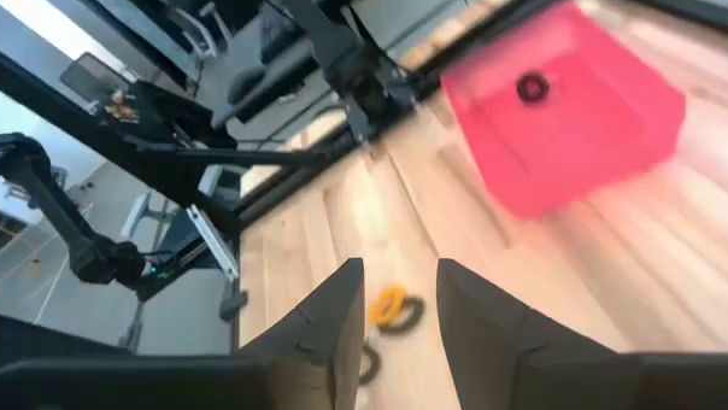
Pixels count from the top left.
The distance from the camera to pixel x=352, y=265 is 9.6 centimetres.
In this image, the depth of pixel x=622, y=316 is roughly 33.1 centimetres.
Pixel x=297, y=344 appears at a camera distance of 6.0 centimetres.
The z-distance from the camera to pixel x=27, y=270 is 463.2 centimetres.
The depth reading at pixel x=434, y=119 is 61.8 centimetres.
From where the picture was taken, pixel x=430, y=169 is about 56.3 centimetres away.
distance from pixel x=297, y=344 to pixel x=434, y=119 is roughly 59.2 centimetres
